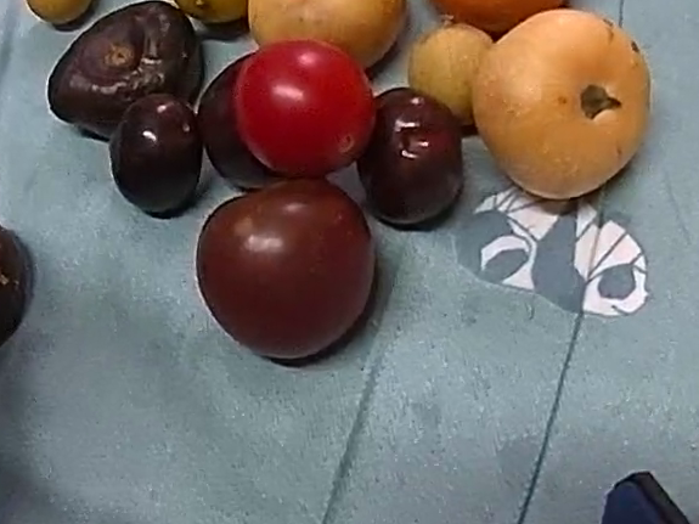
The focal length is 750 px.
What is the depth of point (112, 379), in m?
0.186
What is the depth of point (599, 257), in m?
0.167
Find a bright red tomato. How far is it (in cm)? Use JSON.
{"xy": [303, 107], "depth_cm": 15.3}
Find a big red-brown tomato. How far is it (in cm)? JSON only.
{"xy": [285, 269], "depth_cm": 15.2}
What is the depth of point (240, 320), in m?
0.159
